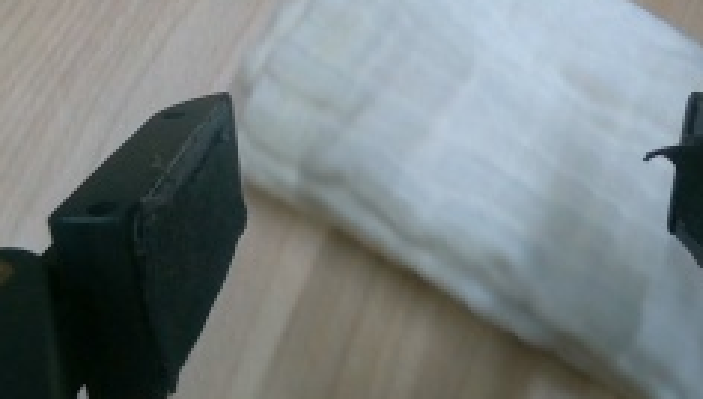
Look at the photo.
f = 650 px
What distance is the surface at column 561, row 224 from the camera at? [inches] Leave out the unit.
5.3

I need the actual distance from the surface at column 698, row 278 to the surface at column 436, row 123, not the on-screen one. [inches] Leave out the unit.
2.5

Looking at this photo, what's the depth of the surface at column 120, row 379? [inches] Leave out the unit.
3.1

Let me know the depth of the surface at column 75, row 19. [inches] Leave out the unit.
5.9

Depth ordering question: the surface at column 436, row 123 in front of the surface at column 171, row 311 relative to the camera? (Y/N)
N

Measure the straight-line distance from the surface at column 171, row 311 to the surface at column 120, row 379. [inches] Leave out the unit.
0.4

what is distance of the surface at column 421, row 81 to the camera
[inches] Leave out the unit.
5.7

